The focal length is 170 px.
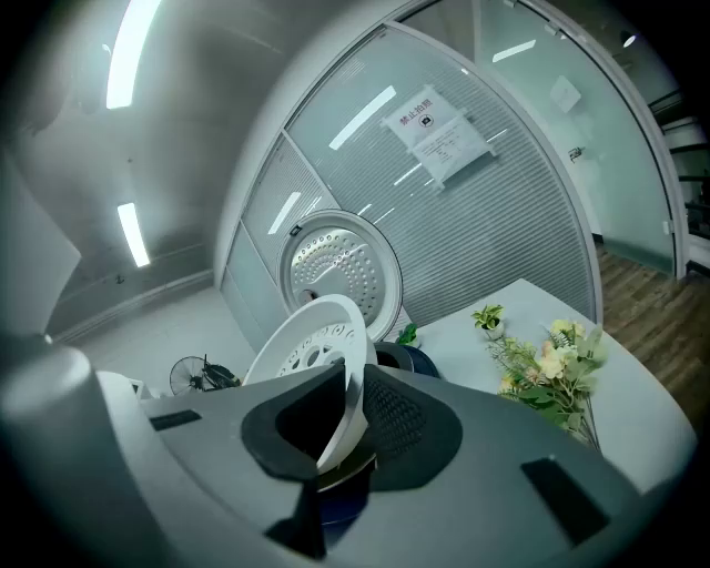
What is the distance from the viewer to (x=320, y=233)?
0.985 ft

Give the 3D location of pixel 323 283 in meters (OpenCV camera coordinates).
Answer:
(-0.058, 0.001, 0.321)

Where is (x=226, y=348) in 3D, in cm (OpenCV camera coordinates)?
(-246.7, 128.3, 269.3)

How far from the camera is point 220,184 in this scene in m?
1.665

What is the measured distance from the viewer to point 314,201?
3.571 ft

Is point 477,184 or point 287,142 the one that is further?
point 287,142

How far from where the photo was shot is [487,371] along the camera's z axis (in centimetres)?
29.0

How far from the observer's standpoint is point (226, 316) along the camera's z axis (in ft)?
9.573

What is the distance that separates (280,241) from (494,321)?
1.548 metres

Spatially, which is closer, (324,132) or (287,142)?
(324,132)

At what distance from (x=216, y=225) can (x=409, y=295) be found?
111.08 inches

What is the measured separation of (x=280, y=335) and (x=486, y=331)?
47.2 cm

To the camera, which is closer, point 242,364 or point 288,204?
point 288,204

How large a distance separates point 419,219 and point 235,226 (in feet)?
6.759

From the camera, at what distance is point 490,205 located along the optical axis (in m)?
0.617

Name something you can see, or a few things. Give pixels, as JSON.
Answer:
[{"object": "tray", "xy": [313, 345]}]

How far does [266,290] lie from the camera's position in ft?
5.984

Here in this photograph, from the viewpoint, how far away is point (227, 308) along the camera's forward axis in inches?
117.45
